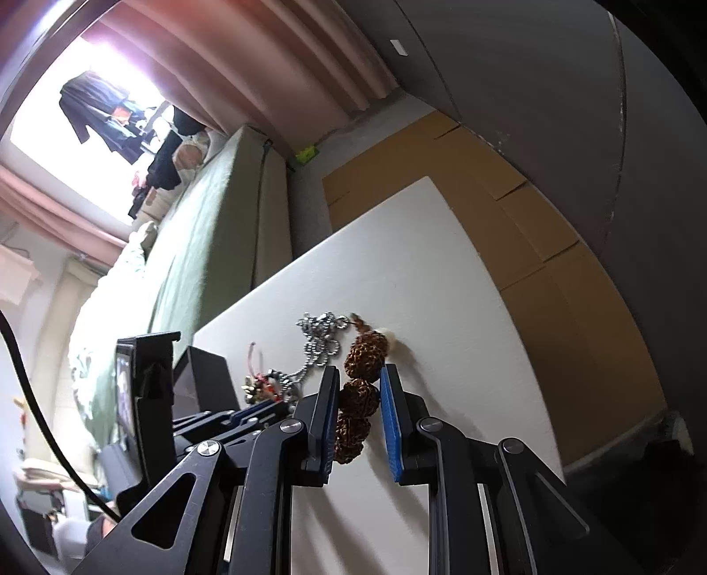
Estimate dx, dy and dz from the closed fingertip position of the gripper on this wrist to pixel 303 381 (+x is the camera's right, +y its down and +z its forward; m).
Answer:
(-0.050, 0.033, 0.109)

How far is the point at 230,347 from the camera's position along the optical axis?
326 millimetres

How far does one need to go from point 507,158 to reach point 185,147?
165.6cm

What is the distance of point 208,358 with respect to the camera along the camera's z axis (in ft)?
0.97

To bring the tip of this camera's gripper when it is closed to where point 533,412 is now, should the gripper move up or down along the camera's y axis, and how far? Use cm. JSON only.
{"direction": "down", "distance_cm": 2.7}

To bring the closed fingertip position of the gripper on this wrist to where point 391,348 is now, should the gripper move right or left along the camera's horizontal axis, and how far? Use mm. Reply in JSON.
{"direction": "right", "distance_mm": 25}

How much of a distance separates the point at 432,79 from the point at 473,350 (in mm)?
1071

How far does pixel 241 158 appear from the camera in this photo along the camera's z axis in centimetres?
90.5

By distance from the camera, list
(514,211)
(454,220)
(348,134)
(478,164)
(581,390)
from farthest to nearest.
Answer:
(348,134) > (478,164) > (514,211) > (581,390) > (454,220)

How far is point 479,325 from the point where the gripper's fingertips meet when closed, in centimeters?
9.1

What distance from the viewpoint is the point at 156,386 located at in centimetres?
11.4

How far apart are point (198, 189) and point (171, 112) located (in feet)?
2.51

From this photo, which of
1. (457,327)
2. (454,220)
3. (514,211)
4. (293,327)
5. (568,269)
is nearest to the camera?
(457,327)

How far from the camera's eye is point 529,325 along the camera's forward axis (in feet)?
1.66

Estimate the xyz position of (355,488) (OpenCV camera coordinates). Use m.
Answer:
(-0.002, 0.137, 0.171)

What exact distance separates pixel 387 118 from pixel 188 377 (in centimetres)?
139.6

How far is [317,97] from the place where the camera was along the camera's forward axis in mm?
1087

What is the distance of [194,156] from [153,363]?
1703 mm

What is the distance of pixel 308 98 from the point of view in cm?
108.6

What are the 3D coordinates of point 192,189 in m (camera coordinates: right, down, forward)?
(-0.819, -0.570, 1.091)

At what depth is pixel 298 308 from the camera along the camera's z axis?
277mm

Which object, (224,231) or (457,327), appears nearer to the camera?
(457,327)

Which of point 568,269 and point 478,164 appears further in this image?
point 478,164

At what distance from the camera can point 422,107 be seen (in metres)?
1.04

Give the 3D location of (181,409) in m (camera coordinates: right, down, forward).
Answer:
(-0.241, 0.144, 0.298)

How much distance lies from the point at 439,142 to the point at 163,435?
43.91 inches

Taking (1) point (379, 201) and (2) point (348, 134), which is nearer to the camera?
(1) point (379, 201)
